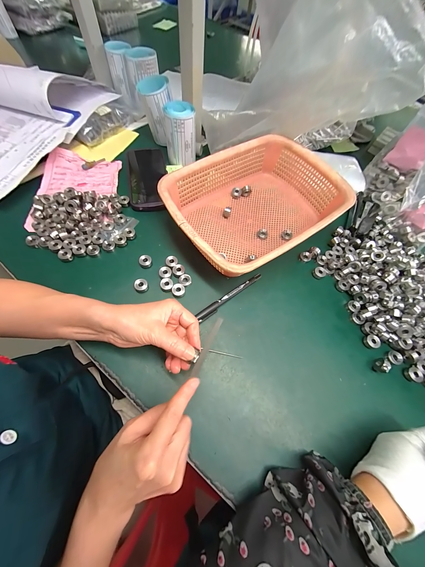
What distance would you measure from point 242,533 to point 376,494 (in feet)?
0.41

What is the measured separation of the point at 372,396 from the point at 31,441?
1.253ft

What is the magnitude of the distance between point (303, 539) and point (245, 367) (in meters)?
0.15

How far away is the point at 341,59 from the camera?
264mm

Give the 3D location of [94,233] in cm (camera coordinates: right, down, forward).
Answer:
(-20.0, -8.4, 33.9)

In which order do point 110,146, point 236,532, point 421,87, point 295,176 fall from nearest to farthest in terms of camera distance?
point 236,532, point 421,87, point 295,176, point 110,146

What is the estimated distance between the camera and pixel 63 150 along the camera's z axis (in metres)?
0.41

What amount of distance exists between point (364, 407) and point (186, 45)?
621 millimetres

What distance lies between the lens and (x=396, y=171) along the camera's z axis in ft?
1.26

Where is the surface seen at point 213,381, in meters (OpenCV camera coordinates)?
(0.002, 0.131, 0.267)

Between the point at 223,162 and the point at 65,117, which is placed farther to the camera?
the point at 65,117

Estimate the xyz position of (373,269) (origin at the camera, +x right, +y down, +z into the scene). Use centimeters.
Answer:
(26.7, -2.3, 33.4)

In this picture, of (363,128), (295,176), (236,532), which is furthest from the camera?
(363,128)

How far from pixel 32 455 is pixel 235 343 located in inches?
8.87

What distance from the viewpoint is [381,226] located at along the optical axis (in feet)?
1.32

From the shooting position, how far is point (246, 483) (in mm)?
223

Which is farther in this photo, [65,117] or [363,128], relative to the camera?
[363,128]

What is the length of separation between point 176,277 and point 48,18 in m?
1.12

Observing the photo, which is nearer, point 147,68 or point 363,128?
point 147,68

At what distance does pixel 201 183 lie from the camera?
374mm

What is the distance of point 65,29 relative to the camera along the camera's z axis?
747mm

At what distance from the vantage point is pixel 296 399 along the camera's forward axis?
0.27 metres

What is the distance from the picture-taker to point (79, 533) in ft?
0.56
